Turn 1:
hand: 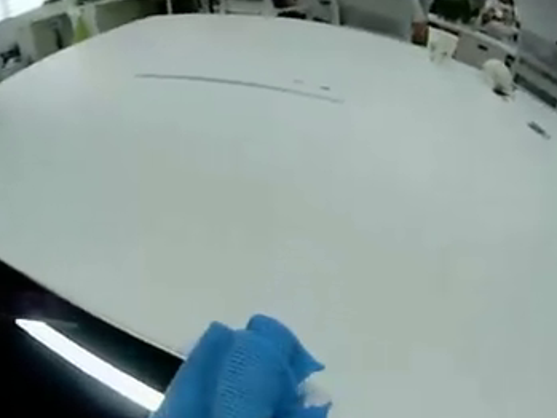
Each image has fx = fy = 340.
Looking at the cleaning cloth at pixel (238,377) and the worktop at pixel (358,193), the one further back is the worktop.
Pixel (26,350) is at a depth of 12.7 cm.
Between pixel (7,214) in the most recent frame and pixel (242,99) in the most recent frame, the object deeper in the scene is pixel (242,99) in the most recent frame.
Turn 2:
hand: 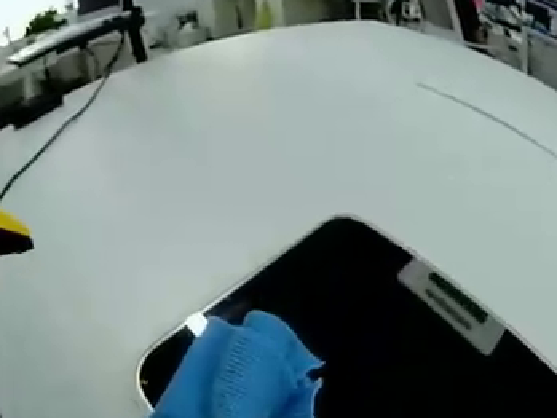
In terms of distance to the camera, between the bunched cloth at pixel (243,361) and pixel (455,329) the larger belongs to pixel (455,329).
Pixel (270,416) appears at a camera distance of 9.9 cm.
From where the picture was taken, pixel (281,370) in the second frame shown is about 11.3 cm away.
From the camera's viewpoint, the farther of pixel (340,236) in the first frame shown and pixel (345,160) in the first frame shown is pixel (345,160) in the first frame shown.
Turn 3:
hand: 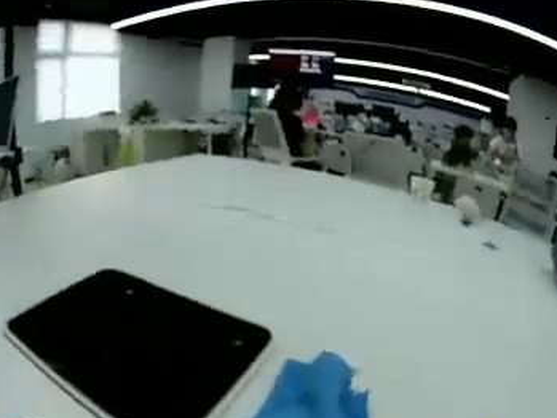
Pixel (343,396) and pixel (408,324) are 16.6 cm apart.
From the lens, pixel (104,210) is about 60.5 cm away.
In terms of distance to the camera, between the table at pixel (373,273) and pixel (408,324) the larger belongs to the table at pixel (373,273).
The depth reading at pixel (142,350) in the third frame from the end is 13.8 cm.
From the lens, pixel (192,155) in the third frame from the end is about 27.2 cm away.
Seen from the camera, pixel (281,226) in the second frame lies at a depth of 21.5 cm.
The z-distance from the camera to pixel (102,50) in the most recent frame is 473.0 cm.
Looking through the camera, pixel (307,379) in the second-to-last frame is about 11.9 cm away.
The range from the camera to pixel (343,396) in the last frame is 21.1 cm.
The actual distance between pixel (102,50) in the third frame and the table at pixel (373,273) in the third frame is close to 593.8 cm.
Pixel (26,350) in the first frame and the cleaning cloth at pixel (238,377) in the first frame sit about 12.0 cm from each other.
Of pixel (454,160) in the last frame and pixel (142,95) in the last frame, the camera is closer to pixel (454,160) in the last frame.
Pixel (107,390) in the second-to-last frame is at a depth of 12.9 cm.
